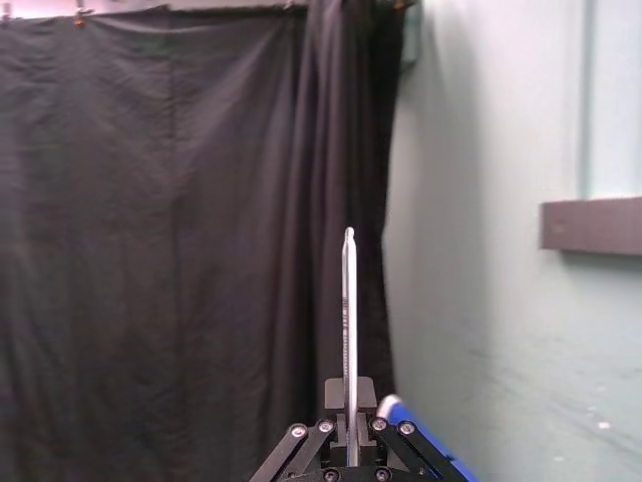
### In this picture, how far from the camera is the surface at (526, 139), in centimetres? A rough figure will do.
80 centimetres

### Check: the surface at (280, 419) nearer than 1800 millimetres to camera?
yes

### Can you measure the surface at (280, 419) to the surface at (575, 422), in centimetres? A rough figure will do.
71 centimetres

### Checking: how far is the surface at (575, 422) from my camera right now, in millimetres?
699 millimetres

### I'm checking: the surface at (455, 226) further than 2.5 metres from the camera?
no

